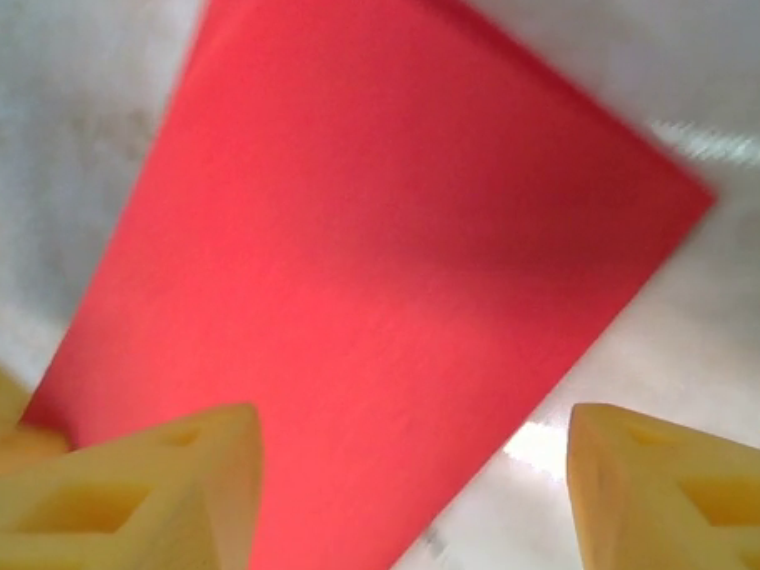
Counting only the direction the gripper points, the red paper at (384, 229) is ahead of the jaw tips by 2 inches.
